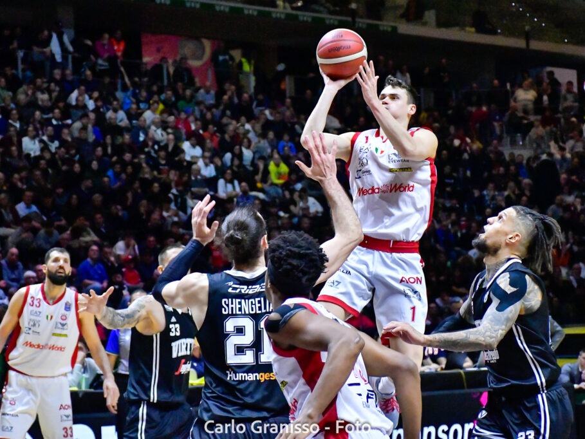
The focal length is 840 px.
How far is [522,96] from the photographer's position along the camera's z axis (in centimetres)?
2078

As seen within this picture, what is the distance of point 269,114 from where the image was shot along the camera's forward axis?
1819 centimetres

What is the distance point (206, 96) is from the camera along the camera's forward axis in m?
17.6

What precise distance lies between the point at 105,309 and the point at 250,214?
1.82 meters

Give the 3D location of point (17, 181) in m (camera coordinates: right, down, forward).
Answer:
(-4.15, -0.57, 12.67)

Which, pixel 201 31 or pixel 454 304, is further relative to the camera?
pixel 201 31

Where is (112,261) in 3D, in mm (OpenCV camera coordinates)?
(-2596, 609, 12159)

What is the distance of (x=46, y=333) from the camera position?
7.92 meters

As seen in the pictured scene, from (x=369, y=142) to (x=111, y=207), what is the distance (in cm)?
804

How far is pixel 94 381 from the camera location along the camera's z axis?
9.13 metres

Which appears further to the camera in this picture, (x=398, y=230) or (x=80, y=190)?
(x=80, y=190)

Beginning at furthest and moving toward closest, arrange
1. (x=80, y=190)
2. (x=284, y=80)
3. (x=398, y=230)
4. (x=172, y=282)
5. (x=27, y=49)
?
(x=284, y=80) → (x=27, y=49) → (x=80, y=190) → (x=398, y=230) → (x=172, y=282)

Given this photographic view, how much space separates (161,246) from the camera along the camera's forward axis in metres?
13.2

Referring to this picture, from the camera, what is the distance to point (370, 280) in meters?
5.76

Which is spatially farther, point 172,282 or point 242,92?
point 242,92

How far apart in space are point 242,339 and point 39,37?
13.2 metres

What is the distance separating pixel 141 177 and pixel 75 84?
2.78m

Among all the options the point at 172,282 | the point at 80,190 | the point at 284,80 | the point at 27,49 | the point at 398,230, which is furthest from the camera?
the point at 284,80

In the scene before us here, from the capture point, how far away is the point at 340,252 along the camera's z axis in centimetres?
409

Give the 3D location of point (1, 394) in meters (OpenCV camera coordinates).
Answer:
(-2.92, 1.75, 8.42)

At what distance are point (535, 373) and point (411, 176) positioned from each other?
1589 millimetres

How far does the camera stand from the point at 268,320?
3316 millimetres

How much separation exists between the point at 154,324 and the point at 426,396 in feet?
11.9
